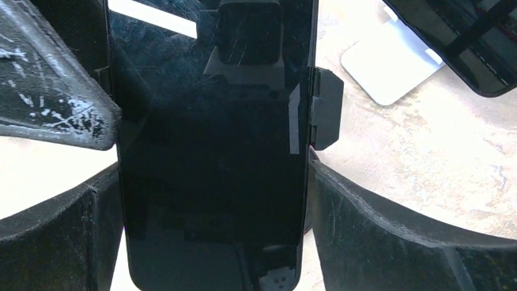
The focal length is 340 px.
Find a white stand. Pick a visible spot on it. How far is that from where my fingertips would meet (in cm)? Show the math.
Where the fingertips would meet: at (217, 167), depth ≈ 15.0 cm
White stand: at (386, 67), depth ≈ 32.4 cm
Ahead = object depth − fingertip depth = 32.4 − 15.0 = 17.4 cm
Right of the fingertips ≈ 15.8 cm
Down from the fingertips ≈ -7.6 cm
Straight-line distance = √(ahead² + right² + down²) = √(17.4² + 15.8² + (-7.6)²) = 24.7 cm
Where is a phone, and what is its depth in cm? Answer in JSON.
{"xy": [216, 119], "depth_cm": 12.0}
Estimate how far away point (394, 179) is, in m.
0.31
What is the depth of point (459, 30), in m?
0.26
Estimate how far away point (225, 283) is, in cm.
14.0
